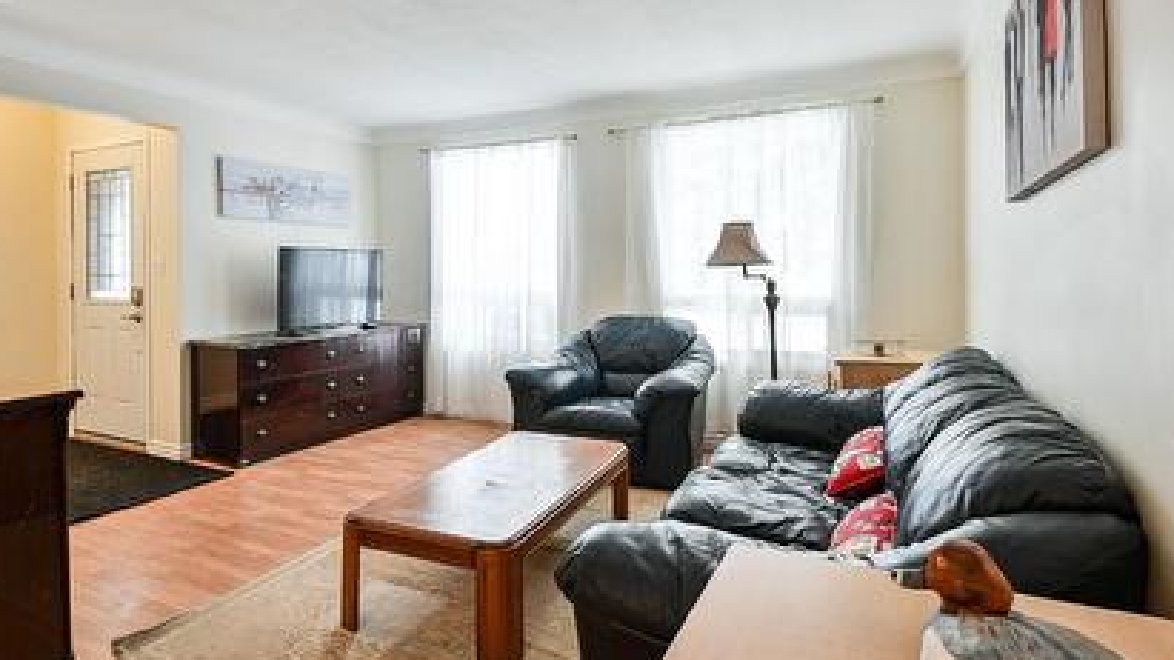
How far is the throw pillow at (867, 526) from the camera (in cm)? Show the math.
Edge pixels: (832, 534), (896, 534)
True span ≈ 16.0 cm
Span in the image = 896 - 832 = 64 px
Focal length ≈ 660 px
Depth = focal length × true span / span in the image = 660 × 16.0 / 64 = 165.0 cm
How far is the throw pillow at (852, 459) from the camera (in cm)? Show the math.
Edge pixels: (858, 431), (858, 500)
True span ≈ 21.8 cm
Span in the image = 500 - 431 = 69 px
Depth = focal length × true span / span in the image = 660 × 21.8 / 69 = 208.5 cm
